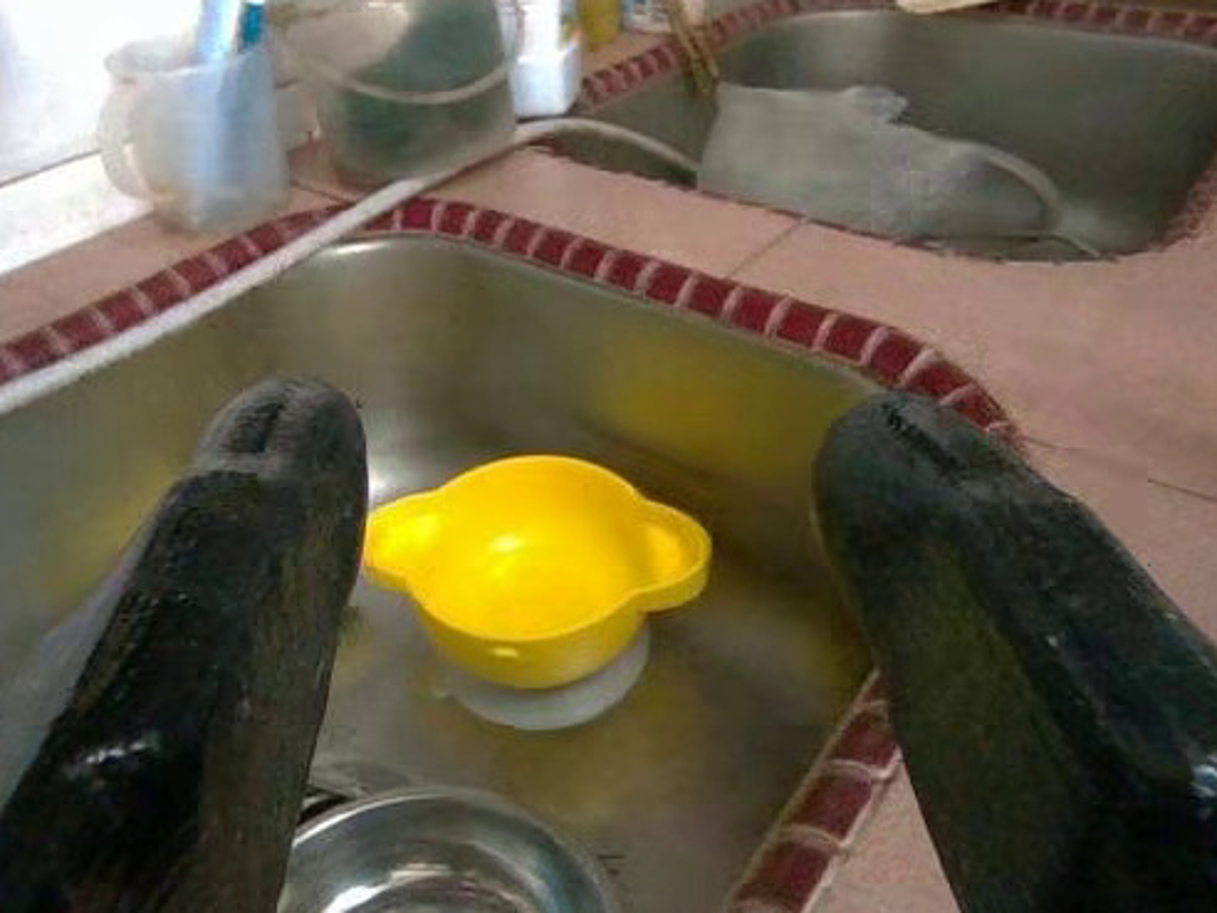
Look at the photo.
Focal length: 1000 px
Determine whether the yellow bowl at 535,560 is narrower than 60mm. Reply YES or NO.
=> NO
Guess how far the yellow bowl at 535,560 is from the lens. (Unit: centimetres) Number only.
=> 42.5
